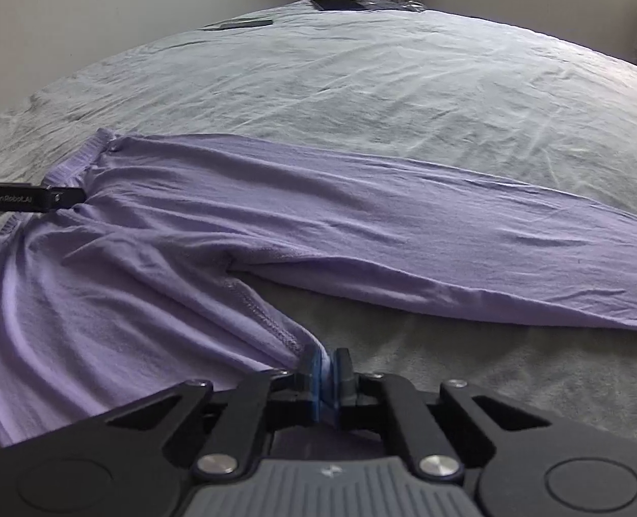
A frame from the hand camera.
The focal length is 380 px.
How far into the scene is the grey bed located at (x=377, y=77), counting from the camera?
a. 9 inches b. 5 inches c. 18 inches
c
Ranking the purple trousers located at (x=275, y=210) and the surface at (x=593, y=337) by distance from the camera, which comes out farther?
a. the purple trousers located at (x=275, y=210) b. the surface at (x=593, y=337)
a
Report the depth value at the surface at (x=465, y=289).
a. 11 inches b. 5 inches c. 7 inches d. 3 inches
c
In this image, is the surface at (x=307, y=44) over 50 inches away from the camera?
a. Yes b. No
b
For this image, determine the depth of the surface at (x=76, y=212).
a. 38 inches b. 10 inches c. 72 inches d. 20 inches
b
